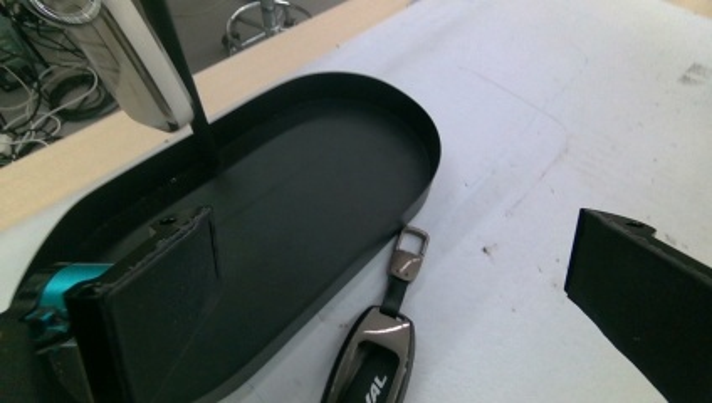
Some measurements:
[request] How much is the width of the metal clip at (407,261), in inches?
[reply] 0.8 inches.
